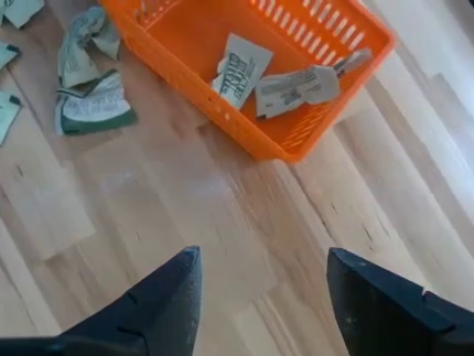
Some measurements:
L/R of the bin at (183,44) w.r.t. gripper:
left
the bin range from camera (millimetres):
253
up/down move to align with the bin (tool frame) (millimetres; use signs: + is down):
-70
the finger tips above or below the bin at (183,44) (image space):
below
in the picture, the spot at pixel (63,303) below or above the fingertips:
below
